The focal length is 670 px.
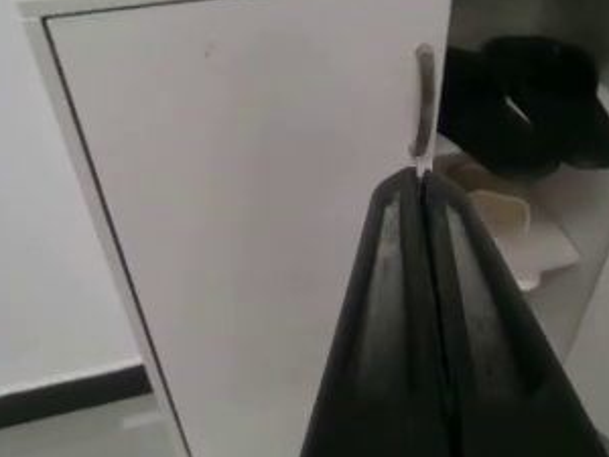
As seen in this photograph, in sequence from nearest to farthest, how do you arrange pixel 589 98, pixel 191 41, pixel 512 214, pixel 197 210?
pixel 191 41 → pixel 197 210 → pixel 589 98 → pixel 512 214

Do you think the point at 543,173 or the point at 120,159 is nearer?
the point at 120,159

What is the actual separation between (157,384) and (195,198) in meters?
0.196

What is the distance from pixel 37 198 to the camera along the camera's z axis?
75.0 cm

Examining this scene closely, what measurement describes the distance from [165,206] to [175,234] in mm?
27

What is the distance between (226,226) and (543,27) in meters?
0.467

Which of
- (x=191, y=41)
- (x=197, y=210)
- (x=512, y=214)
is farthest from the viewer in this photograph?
(x=512, y=214)

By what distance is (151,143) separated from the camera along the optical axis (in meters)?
0.410

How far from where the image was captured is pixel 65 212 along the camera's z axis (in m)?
0.770

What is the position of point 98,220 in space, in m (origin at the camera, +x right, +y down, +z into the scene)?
(-0.129, -0.005, 0.435)

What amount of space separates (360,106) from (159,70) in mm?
129

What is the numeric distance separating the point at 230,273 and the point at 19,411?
618mm

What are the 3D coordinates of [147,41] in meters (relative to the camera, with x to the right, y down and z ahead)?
(-0.084, -0.100, 0.367)

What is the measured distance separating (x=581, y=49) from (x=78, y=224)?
57.2cm

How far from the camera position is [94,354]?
946 mm

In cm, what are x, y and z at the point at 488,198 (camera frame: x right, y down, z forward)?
(21.1, -3.4, 75.0)

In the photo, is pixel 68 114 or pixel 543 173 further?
pixel 543 173

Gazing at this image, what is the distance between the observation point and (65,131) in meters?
0.387

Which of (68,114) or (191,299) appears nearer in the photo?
(68,114)

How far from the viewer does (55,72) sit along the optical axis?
363 millimetres

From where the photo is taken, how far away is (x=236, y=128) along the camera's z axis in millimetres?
420

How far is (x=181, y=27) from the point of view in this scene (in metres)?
0.367

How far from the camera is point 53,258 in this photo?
2.670 feet
